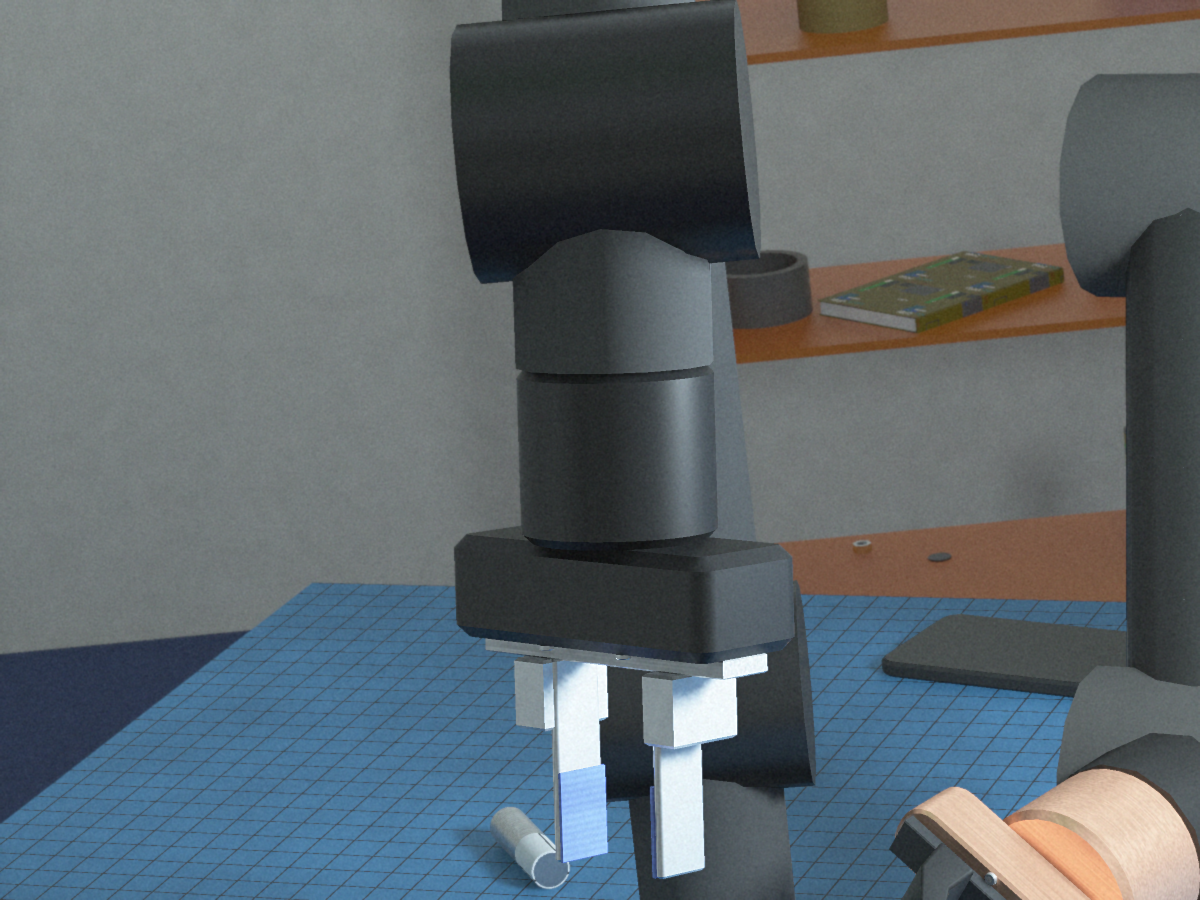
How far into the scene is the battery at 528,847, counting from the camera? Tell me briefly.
208cm from the camera.
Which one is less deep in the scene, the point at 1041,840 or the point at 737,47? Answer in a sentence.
It looks like the point at 737,47 is nearer.
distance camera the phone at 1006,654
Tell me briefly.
229cm.
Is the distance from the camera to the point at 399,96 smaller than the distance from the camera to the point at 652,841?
nope
